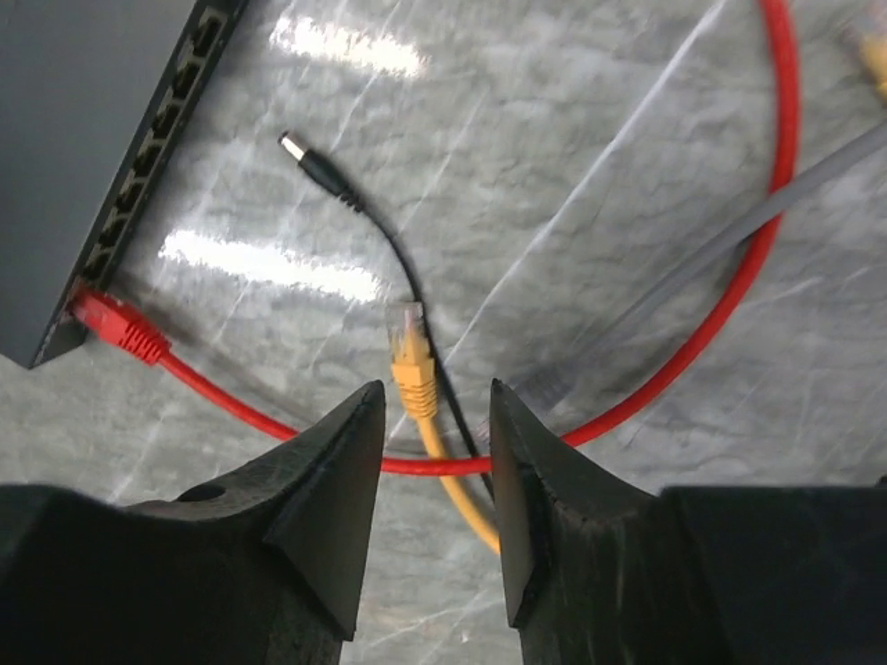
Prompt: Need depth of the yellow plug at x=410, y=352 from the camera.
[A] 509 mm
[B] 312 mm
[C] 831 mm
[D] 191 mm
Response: [D] 191 mm

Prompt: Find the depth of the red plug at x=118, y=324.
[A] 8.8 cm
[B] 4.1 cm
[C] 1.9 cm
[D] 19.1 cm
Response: [D] 19.1 cm

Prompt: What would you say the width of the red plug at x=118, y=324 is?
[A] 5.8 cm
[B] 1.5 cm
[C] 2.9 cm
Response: [B] 1.5 cm

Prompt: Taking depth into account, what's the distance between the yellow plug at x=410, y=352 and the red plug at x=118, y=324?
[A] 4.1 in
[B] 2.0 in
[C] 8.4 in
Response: [A] 4.1 in

